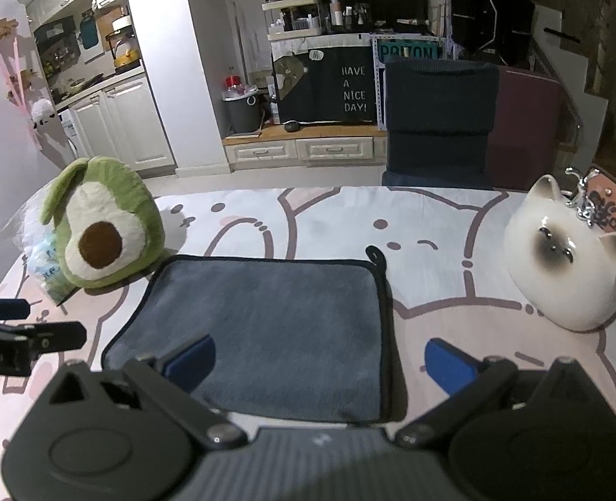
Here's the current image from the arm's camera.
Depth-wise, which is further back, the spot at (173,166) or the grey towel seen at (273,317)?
The spot at (173,166).
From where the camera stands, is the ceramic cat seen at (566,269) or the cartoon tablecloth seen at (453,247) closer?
The ceramic cat.
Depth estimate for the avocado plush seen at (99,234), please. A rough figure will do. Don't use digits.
Three hundred seventy-two millimetres.
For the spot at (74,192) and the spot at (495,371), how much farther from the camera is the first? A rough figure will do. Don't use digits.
Two hundred eighty-seven millimetres.
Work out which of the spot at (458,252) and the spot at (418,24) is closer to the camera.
The spot at (458,252).
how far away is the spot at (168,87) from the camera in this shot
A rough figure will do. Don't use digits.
One thousand eight hundred seven millimetres.
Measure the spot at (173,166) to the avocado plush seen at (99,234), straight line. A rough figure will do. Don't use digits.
Two thousand one hundred sixty-eight millimetres.
